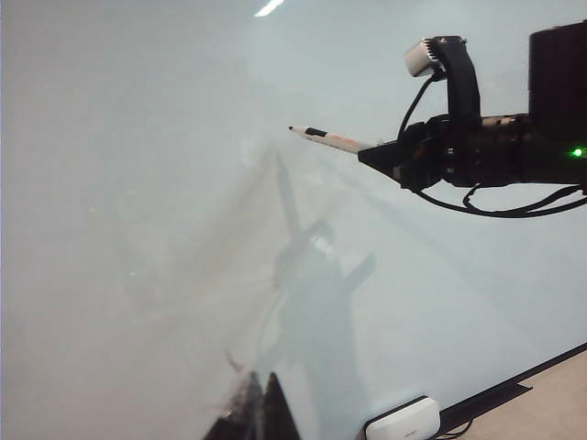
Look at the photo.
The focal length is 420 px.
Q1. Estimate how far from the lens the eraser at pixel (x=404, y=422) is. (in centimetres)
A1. Its depth is about 65.2 cm.

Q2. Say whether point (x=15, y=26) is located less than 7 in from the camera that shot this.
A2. No

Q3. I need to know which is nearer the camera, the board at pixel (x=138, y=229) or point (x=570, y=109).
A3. Point (x=570, y=109) is closest.

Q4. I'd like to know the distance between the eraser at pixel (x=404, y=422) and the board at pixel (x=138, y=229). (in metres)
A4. About 0.492 m apart.

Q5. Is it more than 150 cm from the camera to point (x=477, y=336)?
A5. No

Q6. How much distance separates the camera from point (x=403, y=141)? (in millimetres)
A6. 368 mm, roughly.

